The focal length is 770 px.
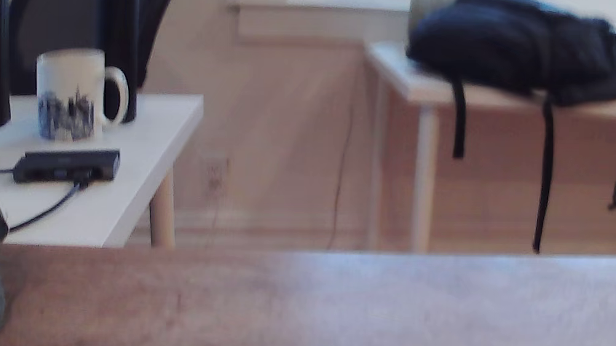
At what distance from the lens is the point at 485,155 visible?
201.0 cm

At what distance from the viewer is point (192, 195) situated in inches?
79.88

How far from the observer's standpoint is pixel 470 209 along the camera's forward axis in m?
2.06

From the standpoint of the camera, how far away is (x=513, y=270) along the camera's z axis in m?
0.59

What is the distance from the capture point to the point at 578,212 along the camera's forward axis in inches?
81.42

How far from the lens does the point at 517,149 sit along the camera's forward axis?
6.575 feet

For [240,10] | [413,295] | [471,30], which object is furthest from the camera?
[240,10]

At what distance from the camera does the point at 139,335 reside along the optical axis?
0.47 m

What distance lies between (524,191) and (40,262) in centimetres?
168.4

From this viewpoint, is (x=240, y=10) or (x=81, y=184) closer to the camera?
(x=81, y=184)

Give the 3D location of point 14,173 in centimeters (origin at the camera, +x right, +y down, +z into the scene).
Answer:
(-32.8, -0.6, 77.5)

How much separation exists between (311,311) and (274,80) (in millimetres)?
1476

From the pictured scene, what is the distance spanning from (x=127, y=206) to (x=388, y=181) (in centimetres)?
131.6

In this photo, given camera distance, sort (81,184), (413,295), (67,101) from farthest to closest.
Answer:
(67,101) > (81,184) > (413,295)

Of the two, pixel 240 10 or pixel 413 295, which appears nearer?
pixel 413 295

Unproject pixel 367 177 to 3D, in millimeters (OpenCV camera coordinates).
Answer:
(157, 11, 2018)

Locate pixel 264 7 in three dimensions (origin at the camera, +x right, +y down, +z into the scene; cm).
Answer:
(-11.8, -42.4, 188.6)

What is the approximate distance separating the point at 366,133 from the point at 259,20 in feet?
1.34

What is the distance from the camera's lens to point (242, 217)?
2.05 metres

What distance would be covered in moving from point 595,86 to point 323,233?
950mm

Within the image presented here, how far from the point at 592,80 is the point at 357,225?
0.90m

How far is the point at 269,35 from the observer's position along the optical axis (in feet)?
6.28

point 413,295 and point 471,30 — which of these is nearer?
point 413,295
